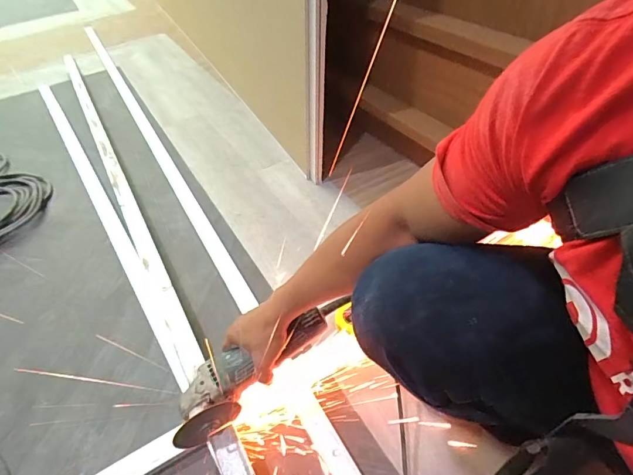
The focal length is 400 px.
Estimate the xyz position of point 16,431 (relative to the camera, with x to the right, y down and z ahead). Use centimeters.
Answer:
(-53.2, 34.3, 71.5)

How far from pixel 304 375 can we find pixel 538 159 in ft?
1.802

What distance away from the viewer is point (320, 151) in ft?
3.650

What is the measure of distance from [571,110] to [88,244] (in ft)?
3.825

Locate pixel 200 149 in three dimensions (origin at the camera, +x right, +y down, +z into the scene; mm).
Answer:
(-416, -315, 1448)

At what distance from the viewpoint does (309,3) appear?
2.919ft

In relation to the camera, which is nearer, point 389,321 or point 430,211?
point 389,321

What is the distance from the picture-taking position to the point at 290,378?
27.36 inches

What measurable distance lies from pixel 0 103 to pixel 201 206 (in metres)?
1.479

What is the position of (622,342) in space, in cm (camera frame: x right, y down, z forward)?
(18.7, 6.4, 24.7)

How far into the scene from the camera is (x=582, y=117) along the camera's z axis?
23.6 cm

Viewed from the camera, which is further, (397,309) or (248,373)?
(248,373)

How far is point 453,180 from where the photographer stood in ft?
1.175

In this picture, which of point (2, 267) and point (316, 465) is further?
point (2, 267)

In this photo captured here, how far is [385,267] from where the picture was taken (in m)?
0.400

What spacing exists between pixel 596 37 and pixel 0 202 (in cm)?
153.4

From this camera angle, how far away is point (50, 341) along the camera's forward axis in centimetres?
84.9

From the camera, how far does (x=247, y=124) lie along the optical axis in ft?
5.030

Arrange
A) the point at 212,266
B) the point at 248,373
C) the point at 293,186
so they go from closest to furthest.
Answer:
the point at 248,373 → the point at 212,266 → the point at 293,186

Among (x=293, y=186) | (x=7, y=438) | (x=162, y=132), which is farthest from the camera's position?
(x=162, y=132)

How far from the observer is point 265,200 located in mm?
1150

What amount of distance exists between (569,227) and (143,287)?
846 mm

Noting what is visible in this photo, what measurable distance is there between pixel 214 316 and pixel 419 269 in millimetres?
602
